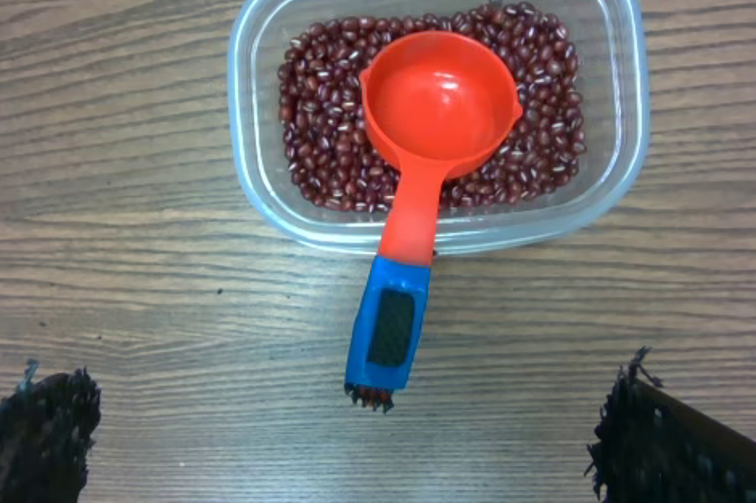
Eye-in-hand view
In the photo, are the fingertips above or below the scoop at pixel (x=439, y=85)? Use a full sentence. In the photo, the fingertips are below the scoop at pixel (x=439, y=85).
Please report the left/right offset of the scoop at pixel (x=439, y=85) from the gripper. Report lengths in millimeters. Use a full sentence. Relative to the jaws, the side-to-side position of the scoop at pixel (x=439, y=85) is 37 millimeters right.
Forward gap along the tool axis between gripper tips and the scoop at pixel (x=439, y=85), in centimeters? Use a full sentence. The axial distance from the jaws to the scoop at pixel (x=439, y=85) is 16.5 centimeters.
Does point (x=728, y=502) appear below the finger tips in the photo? Yes.
